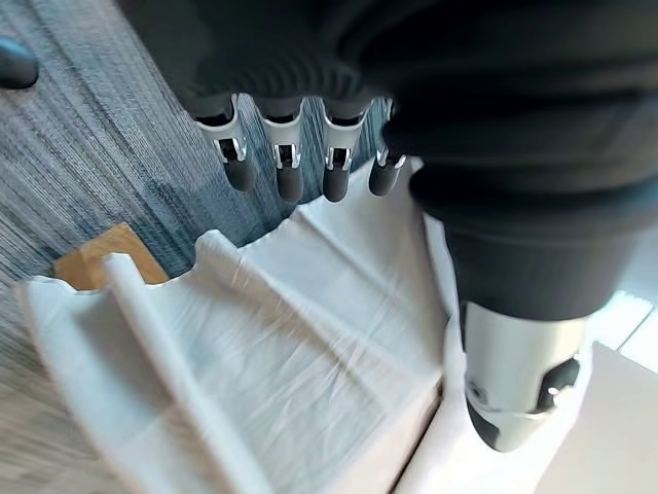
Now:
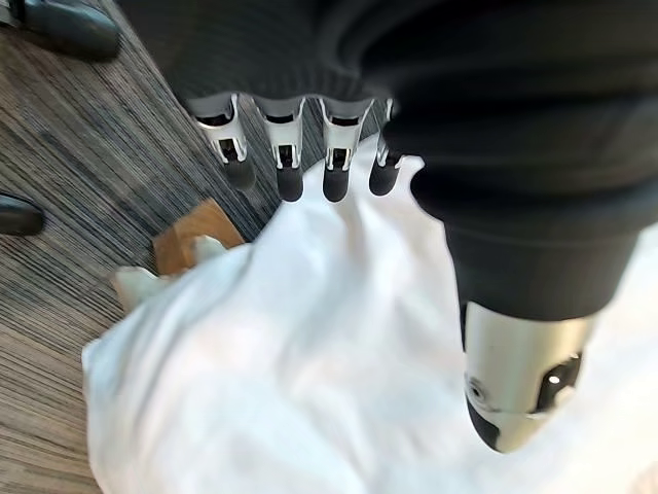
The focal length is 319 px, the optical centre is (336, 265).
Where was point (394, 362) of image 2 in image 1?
[304, 358]
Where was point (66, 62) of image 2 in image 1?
out of view
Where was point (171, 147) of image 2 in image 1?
[83, 172]
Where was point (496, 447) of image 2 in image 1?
on the gripper
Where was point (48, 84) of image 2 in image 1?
out of view
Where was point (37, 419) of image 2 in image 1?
out of view
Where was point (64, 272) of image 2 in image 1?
out of view
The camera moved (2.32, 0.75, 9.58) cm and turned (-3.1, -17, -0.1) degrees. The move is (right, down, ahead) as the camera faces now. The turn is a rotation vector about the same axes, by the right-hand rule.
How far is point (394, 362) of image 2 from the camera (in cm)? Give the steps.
Same point in image 1: (304, 358)
Lens distortion: small
Without the rotation = (304, 358) rotated by (3.1, 17, 0.1) degrees = (399, 341)
Parallax in y = 341 - 362 = -21 px
Pixels from centre = 341 - 265 = 76 px
Depth = (focal length * move down - pixels from centre * move ahead) / parallax = (319 * 0.75 - 76 * 9.58) / (-21) = (239.25 - 728.08) / (-21) = -488.83 / (-21) = 23.3 cm
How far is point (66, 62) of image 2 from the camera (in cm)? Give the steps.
Same point in image 1: out of view, so can't triangulate
Estimated depth ≈ 42.0 cm
